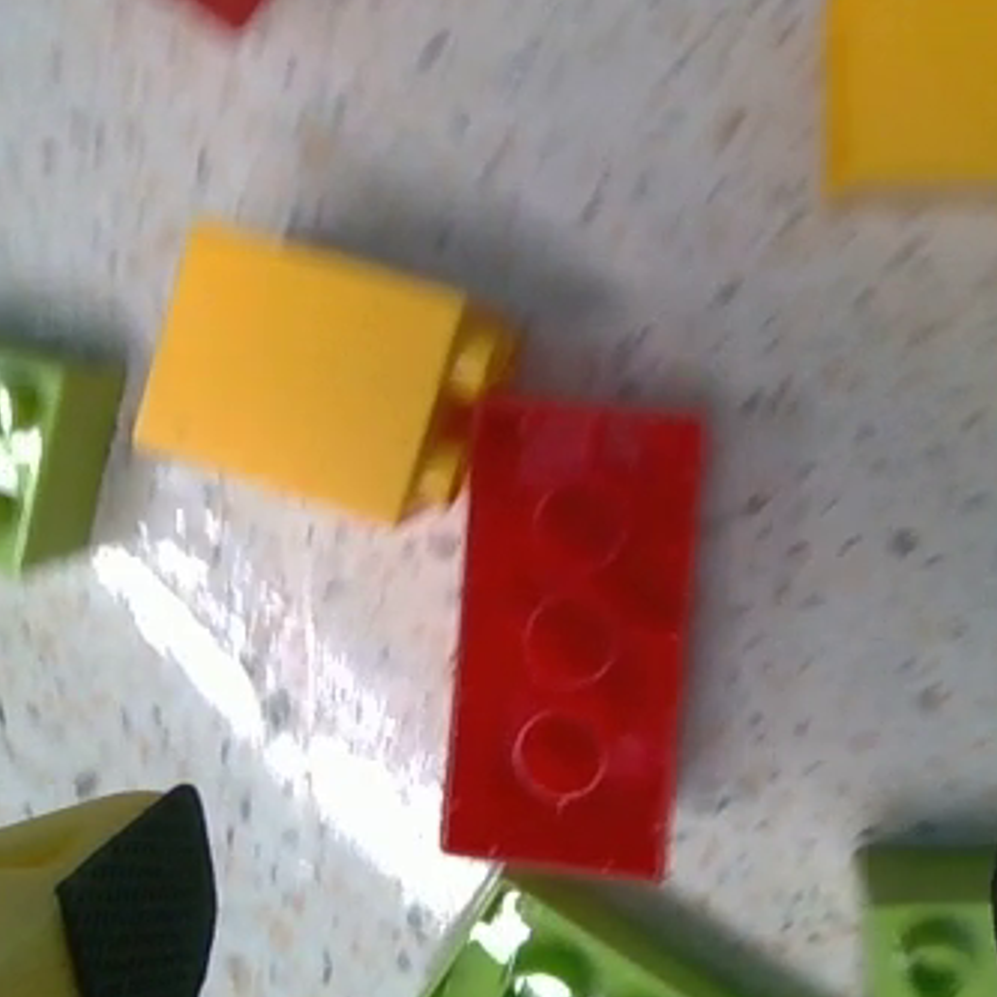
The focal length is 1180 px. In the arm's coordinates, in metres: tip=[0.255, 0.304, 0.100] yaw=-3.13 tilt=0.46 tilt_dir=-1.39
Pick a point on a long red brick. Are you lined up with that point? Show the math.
Long red brick: at (576, 627)
Where the gripper would land: (640, 667)
Error right in the image ≈ -0.009 m
Error up in the image ≈ 0.006 m
Image right, in the arm's axes = (cos(yaw), sin(yaw)) = (cos(-3.13), sin(-3.13)) = (-1.000, -0.012)
Image up, in the arm's axes = (-sin(yaw), cos(yaw)) = (0.012, -1.000)
Move = error right × image right + error up × image up = -0.009 × (-1.000, -0.012) + 0.006 × (0.012, -1.000) = (0.009, -0.006) m
New position = tip + move = (0.255, 0.304) + (0.009, -0.006) = (0.264, 0.298) m
Distance to move = √(0.009² + (-0.006)²) = 0.011 m
Lined up (within 0.02 m)? 0.011 < 0.02, so yes
